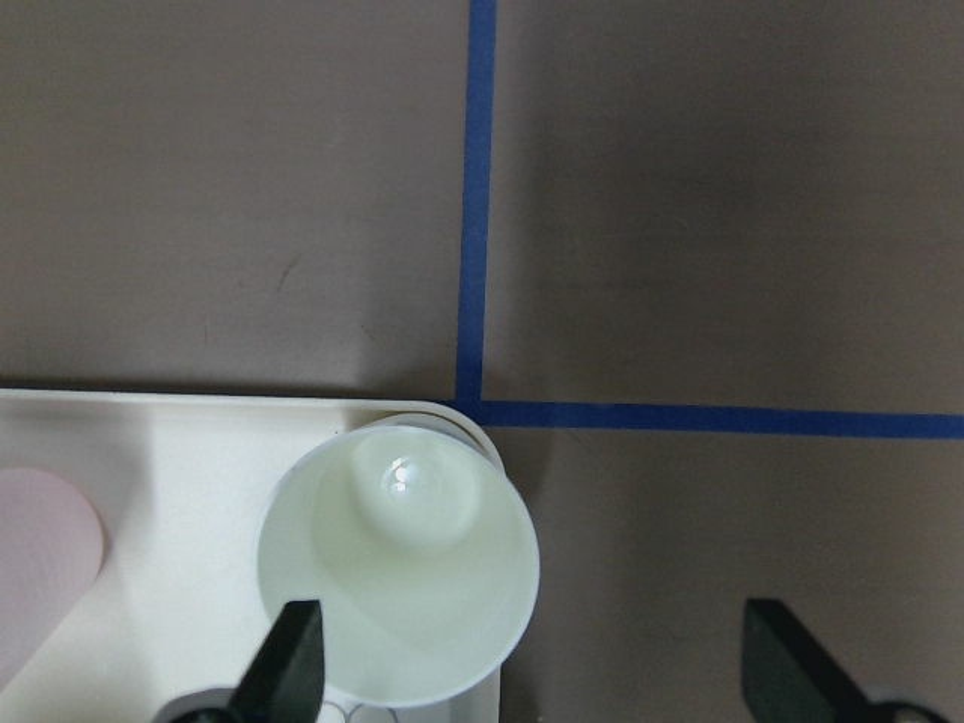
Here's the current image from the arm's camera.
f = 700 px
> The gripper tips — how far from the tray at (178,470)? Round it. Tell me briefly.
17 cm from the fingertips.
